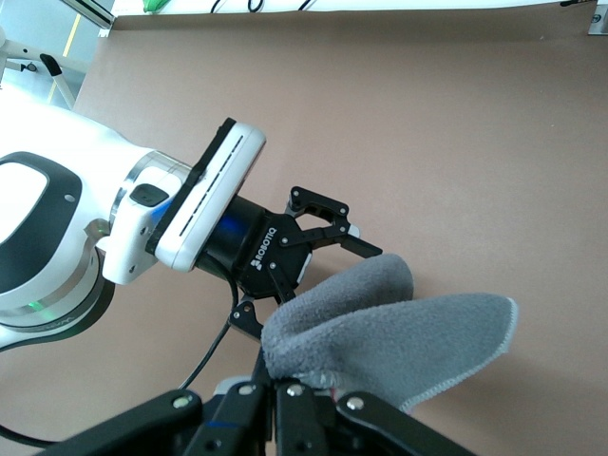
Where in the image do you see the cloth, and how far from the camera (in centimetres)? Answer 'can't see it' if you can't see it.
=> 399,328, 15.8 cm
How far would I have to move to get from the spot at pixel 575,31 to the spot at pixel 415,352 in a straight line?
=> approx. 54.7 cm
